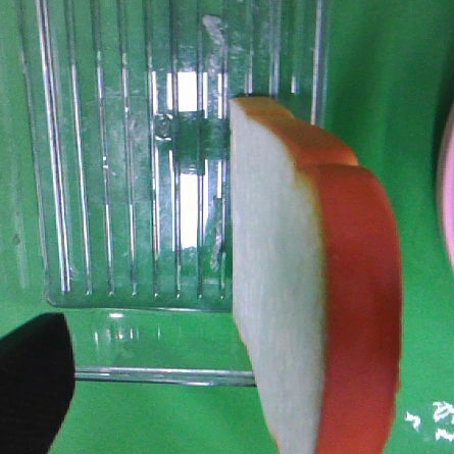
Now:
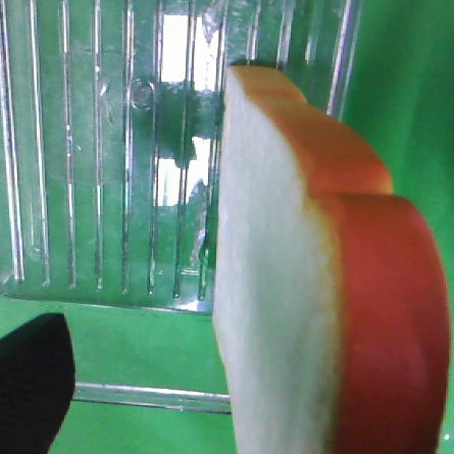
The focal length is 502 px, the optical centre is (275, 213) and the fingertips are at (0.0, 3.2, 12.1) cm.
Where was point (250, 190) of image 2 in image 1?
[256, 188]
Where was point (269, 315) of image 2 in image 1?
[278, 273]
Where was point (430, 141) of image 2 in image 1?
[400, 148]
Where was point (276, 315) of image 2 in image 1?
[283, 268]
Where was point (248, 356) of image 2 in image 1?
[264, 321]
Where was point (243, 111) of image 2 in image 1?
[246, 129]
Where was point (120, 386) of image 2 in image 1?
[160, 368]
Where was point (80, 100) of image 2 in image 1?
[113, 135]
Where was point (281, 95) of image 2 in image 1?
[274, 114]
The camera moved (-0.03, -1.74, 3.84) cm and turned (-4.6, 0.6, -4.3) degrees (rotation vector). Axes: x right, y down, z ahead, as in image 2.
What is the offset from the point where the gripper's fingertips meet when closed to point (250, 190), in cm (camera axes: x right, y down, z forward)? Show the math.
In image 1: (256, 188)
Lens distortion: small
Corrected for the turn = (256, 188) rotated by (4.6, -0.6, 4.3) degrees = (254, 146)
Parallax in y = 146 - 190 = -44 px
Pixels from centre = 146 - 213 = -67 px
Depth = (focal length * move down - pixels from centre * move ahead) / parallax = (502 * (-1.74) - (-67) * 3.84) / (-44) = (-873.48 - (-257.28)) / (-44) = -616.2 / (-44) = 14.0 cm
Right of the camera = (x - centre x) * depth / focal length = (250 - 275) * 14.0 / 502 = -0.7 cm
Down from the camera = (y - centre y) * depth / focal length = (190 - 213) * 14.0 / 502 = -0.6 cm
Offset = (right, down, depth) - fingertips = (-0.7, -0.6, 14.0) - (0.0, 3.2, 12.1) = (-0.7, -3.8, 1.9) cm
Between the fingers? no
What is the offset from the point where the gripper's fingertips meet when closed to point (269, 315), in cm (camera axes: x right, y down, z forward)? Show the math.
In image 1: (278, 273)
Lens distortion: small
Corrected for the turn = (278, 273) rotated by (4.6, -0.6, 4.3) degrees = (270, 232)
Parallax in y = 232 - 315 = -83 px
Pixels from centre = 232 - 213 = 19 px
Depth = (focal length * move down - pixels from centre * move ahead) / parallax = (502 * (-1.74) - 19 * 3.84) / (-83) = (-873.48 - 72.96) / (-83) = -946.44 / (-83) = 11.4 cm
Right of the camera = (x - centre x) * depth / focal length = (269 - 275) * 11.4 / 502 = -0.1 cm
Down from the camera = (y - centre y) * depth / focal length = (315 - 213) * 11.4 / 502 = 2.3 cm
Offset = (right, down, depth) - fingertips = (-0.1, 2.3, 11.4) - (0.0, 3.2, 12.1) = (-0.1, -0.9, -0.7) cm
Between the fingers? maybe
